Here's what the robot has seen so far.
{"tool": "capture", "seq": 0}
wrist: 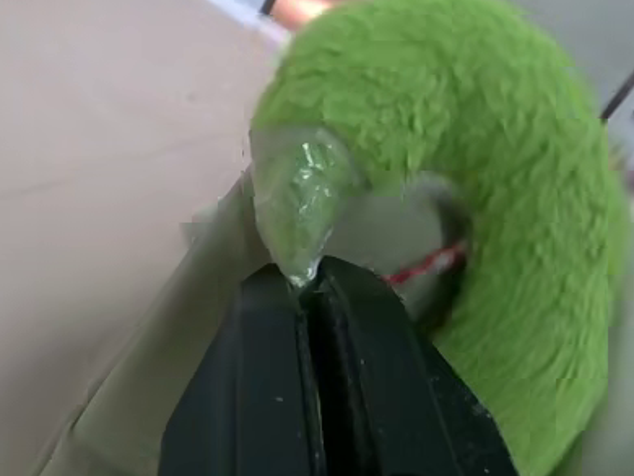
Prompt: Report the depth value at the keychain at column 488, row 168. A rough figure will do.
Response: 100 millimeters

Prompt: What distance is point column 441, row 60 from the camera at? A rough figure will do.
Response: 95 millimeters

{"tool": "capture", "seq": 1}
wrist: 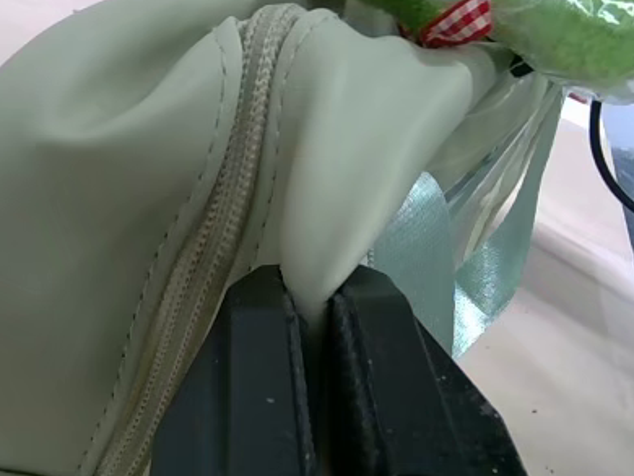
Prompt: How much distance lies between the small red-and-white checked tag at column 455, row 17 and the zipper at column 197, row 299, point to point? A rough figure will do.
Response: 64 millimeters

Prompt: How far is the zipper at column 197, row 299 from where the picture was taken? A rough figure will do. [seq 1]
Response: 99 millimeters

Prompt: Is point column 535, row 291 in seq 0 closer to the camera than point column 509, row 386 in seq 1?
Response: Yep

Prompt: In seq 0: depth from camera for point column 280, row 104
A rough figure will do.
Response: 92 millimeters

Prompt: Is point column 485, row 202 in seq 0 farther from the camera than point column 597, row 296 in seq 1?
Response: Nope

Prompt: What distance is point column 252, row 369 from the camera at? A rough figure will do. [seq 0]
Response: 66 millimeters

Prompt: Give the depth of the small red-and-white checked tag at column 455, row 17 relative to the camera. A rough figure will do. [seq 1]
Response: 111 millimeters

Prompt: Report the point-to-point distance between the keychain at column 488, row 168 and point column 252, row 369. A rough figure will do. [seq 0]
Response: 52 millimeters

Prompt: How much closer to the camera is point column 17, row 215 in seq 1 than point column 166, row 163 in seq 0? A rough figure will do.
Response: 287 millimeters

